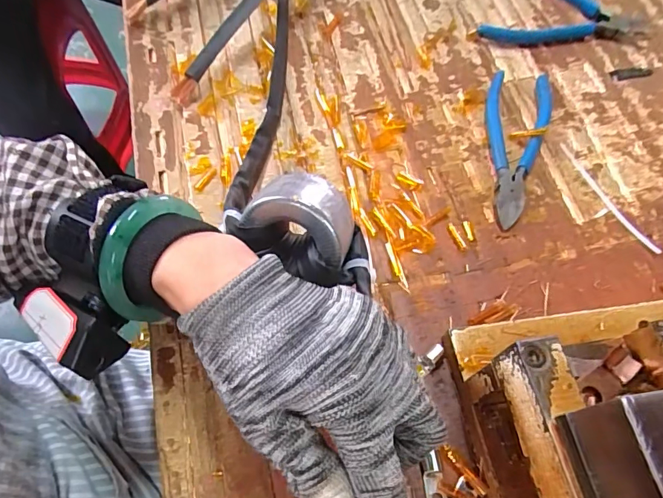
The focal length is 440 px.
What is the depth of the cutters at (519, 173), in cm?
34.7
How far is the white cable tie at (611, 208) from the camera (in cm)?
32.8
